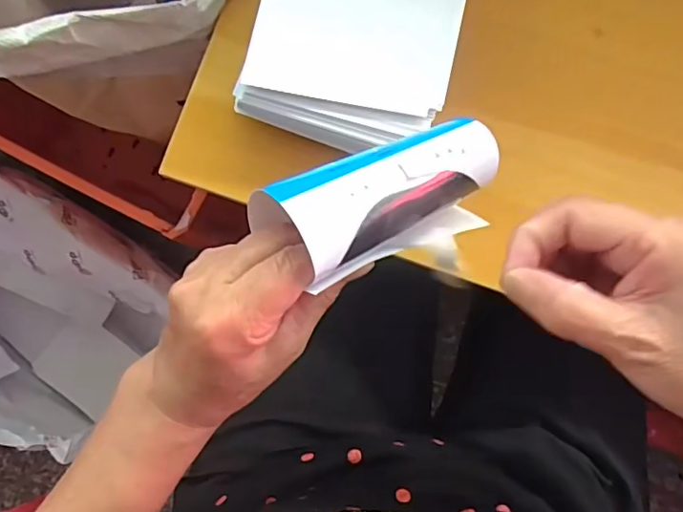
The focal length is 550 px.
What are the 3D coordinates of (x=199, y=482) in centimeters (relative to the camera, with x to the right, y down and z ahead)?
(-11.4, 18.1, 43.7)

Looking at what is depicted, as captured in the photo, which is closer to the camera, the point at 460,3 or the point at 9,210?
the point at 460,3

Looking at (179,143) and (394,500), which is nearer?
(394,500)

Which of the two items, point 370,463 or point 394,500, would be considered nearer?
point 394,500

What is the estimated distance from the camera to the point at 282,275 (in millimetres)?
230

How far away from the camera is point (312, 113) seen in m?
0.357

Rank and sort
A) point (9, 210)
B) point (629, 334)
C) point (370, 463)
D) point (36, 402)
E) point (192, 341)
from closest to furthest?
point (629, 334) < point (192, 341) < point (370, 463) < point (9, 210) < point (36, 402)

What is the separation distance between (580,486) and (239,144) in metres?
0.346

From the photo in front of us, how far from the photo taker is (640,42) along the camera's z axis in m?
0.427

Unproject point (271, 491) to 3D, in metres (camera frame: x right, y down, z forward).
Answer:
(-0.048, 0.162, 0.378)

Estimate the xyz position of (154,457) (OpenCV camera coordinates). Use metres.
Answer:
(-0.092, 0.099, 0.270)

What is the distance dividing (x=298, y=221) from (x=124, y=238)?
707mm

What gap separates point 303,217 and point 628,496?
0.350m

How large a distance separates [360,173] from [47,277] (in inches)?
28.78

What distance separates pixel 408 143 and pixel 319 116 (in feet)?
0.389

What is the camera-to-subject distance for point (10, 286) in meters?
0.808

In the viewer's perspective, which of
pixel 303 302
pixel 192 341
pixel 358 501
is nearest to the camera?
pixel 192 341

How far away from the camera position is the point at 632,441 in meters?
0.409

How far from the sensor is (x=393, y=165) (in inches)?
9.71

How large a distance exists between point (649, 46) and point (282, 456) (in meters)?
0.421

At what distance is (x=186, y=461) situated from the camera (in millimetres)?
281

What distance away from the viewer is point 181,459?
10.91 inches

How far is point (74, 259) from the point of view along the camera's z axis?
76.3 centimetres
